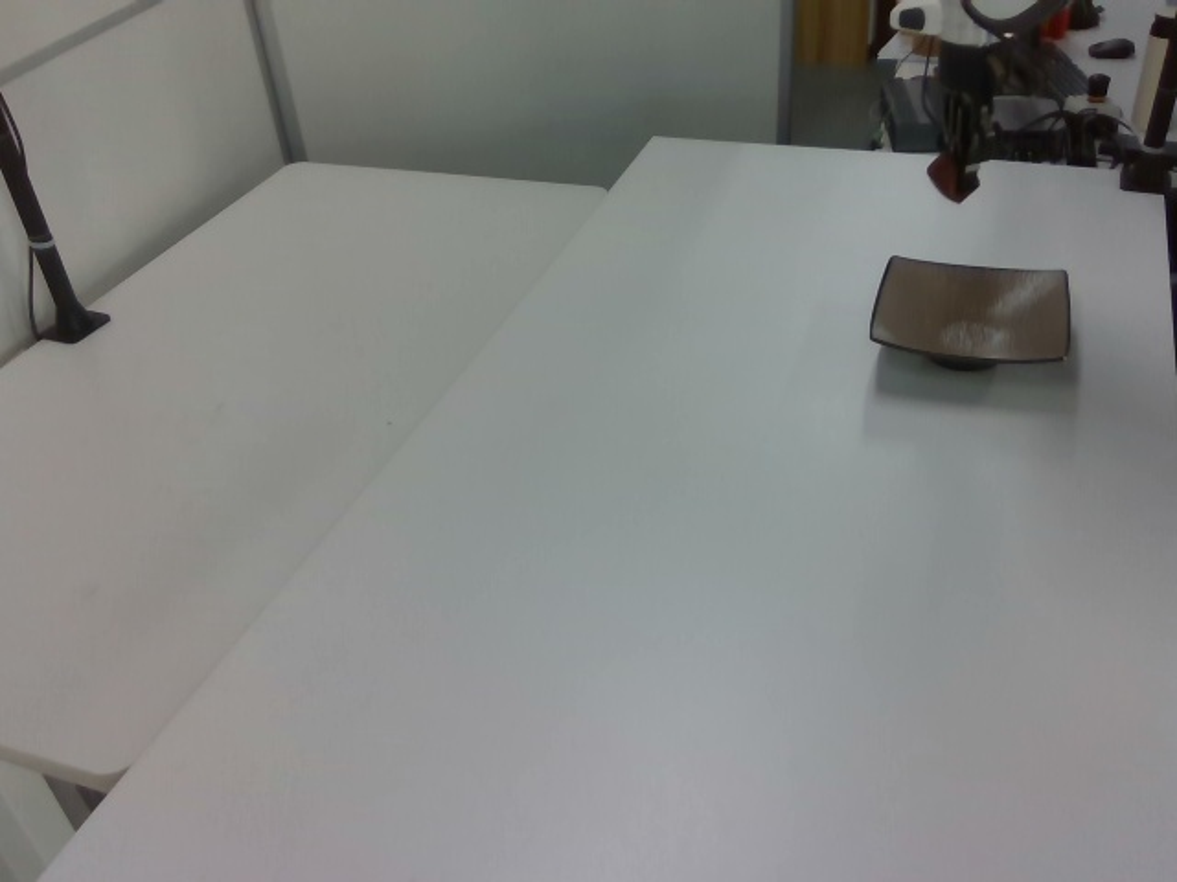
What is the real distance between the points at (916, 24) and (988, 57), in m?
0.084
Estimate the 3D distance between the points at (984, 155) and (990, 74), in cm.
9.7
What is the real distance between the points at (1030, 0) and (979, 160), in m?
0.267
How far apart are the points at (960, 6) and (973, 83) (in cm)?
8.7
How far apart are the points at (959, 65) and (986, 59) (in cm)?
2.9
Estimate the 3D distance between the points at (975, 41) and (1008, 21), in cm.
13.5
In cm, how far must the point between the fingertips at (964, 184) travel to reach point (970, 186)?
1.9
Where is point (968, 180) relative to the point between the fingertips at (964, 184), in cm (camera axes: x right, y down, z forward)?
-0.4, 0.1, -2.4
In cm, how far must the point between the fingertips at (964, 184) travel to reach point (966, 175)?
3.0
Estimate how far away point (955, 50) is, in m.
1.199
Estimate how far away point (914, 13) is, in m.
1.196
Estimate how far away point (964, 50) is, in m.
1.202
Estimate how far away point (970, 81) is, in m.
1.200
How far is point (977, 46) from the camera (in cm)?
118.0
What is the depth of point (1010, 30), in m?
1.045
